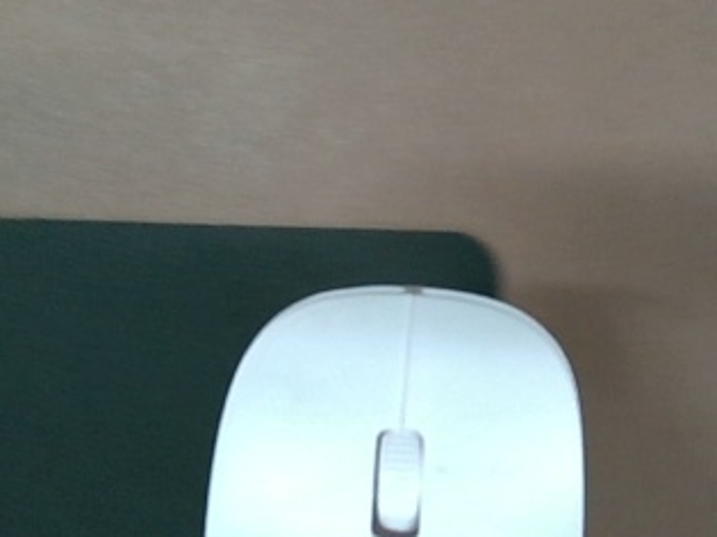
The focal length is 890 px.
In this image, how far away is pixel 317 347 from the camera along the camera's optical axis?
131 mm

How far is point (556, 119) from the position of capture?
190 mm

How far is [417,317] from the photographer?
0.430 ft

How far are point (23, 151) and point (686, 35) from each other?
0.494ft

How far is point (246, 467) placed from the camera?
12.7cm

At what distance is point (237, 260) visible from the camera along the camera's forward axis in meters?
0.204

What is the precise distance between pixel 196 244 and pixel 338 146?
0.039m

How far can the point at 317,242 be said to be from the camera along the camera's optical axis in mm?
201

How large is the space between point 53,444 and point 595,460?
0.128m

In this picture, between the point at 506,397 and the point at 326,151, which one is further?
the point at 326,151

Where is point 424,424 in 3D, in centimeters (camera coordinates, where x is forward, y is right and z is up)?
(12.5, 1.0, -2.2)

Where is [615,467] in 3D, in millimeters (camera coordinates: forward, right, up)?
(196, 59, -46)

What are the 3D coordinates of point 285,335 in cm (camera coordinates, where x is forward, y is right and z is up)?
(13.2, -1.0, -1.0)

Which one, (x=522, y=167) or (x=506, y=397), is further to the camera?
(x=522, y=167)

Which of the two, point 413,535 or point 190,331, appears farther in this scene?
point 190,331

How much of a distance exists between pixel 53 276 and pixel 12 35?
5.5 cm

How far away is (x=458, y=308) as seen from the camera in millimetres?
132

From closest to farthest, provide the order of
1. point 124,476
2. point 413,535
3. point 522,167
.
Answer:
point 413,535, point 522,167, point 124,476

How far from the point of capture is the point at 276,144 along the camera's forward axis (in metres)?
0.201

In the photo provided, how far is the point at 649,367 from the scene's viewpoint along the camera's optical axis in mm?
192

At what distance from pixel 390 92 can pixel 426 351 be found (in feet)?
0.275

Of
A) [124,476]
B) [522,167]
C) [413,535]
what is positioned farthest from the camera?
[124,476]
